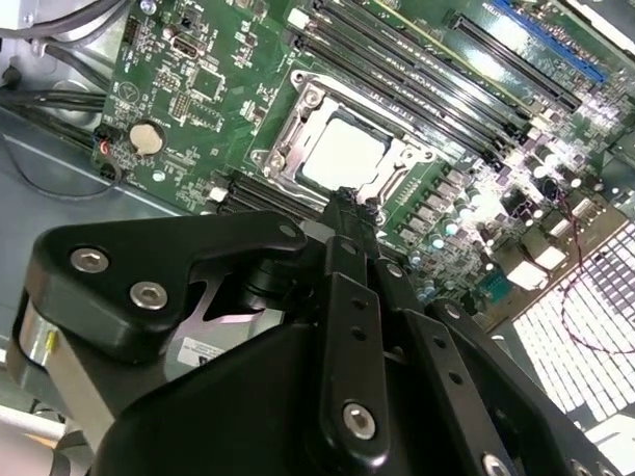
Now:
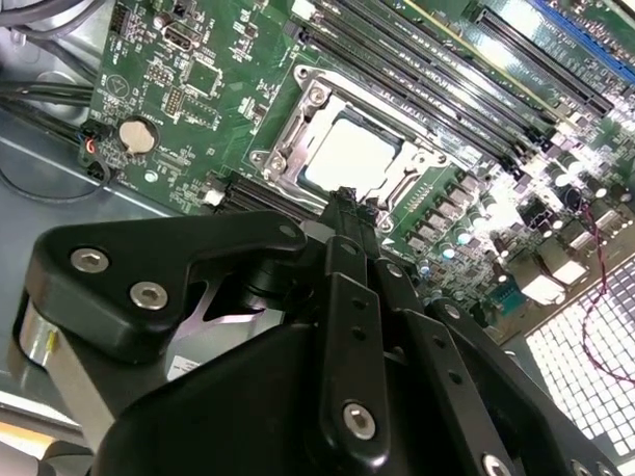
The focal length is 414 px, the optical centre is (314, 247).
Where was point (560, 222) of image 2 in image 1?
[541, 212]
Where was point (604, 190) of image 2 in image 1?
[578, 180]
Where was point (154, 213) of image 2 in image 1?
[161, 211]
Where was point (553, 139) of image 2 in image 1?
[529, 134]
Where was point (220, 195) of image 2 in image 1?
[224, 192]
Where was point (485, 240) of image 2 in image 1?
[472, 231]
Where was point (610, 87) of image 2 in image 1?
[578, 86]
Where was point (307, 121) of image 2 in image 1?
[303, 121]
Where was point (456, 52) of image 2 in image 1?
[437, 56]
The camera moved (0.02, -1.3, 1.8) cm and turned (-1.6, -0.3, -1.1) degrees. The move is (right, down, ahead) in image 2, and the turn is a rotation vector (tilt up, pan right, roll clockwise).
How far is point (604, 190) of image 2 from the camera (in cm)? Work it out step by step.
Same point in image 1: (578, 180)
Lens distortion: small
Corrected for the turn = (578, 180) rotated by (1.6, 0.3, 1.1) degrees = (584, 173)
Shift in x = 584 - 604 = -20 px
Pixels from centre = 584 - 314 = 270 px
Depth = (focal length * move right - pixels from centre * move ahead) / shift = (414 * 0.02 - 270 * 1.8) / (-20) = (8.28 - 486) / (-20) = -477.72 / (-20) = 23.9 cm
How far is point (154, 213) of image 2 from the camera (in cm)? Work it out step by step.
Same point in image 1: (161, 211)
Lens distortion: small
Corrected for the turn = (161, 211) rotated by (1.6, 0.3, 1.1) degrees = (164, 196)
Shift in y = 196 - 213 = -17 px
Pixels from centre = 196 - 247 = -51 px
Depth = (focal length * move down - pixels from centre * move ahead) / shift = (414 * (-1.3) - (-51) * 1.8) / (-17) = (-538.2 - (-91.8)) / (-17) = -446.4 / (-17) = 26.3 cm
